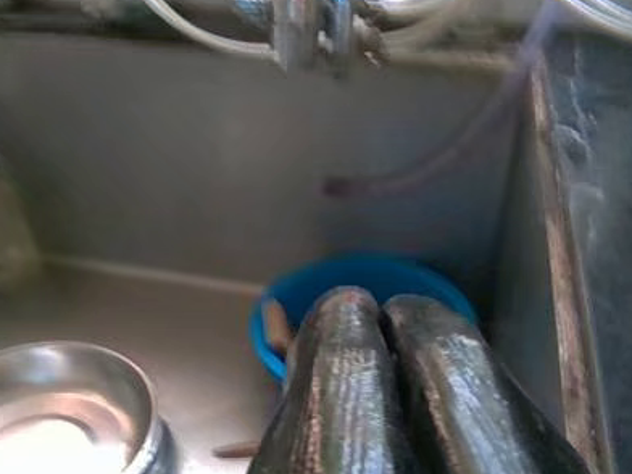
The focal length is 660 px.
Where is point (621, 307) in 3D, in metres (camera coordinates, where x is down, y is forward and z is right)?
(0.021, 0.193, 0.092)

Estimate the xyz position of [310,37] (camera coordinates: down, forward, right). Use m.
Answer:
(-0.092, 0.307, -0.002)

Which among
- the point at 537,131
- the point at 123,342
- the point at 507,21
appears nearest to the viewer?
the point at 537,131

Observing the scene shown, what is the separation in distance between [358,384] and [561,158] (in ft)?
0.823

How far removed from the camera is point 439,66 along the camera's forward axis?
1.448 feet

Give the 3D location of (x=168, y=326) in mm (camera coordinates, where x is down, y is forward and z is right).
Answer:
(80, 563, -129)

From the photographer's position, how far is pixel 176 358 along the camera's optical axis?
531mm

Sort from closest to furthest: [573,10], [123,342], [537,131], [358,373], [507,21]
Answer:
[358,373], [537,131], [573,10], [507,21], [123,342]

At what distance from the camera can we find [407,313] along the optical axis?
8.6cm

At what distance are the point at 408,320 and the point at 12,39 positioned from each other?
544mm

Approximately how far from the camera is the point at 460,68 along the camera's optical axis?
0.438 metres

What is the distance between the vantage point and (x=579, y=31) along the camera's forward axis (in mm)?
427

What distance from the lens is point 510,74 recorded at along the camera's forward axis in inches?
16.69

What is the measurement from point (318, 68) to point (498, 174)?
0.198 meters

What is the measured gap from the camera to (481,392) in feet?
0.216

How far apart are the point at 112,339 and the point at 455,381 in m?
0.527

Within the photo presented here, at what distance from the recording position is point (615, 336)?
18.2 cm

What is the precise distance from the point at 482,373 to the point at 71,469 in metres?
0.427

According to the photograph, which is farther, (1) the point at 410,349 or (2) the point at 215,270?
(2) the point at 215,270

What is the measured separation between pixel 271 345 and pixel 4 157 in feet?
1.076

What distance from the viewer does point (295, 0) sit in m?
0.299

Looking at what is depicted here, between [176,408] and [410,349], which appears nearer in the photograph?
[410,349]

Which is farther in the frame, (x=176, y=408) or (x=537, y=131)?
(x=176, y=408)
